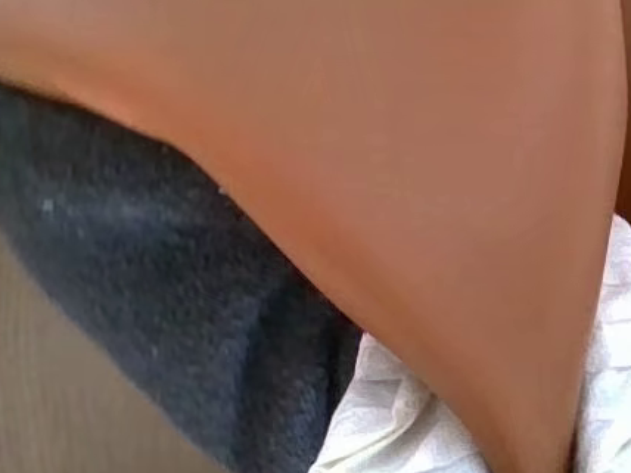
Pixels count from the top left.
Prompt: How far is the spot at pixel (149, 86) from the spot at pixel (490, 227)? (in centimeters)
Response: About 4.9 centimeters, straight-line.

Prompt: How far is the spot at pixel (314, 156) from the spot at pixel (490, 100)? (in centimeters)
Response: About 2.0 centimeters, straight-line.

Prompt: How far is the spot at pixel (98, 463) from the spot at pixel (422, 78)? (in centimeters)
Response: About 61.4 centimeters, straight-line.

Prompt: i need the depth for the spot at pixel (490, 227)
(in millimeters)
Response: It's 95 millimeters away.

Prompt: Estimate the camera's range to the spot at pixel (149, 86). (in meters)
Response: Depth: 0.121 meters.

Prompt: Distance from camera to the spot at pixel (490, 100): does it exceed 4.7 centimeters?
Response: Yep

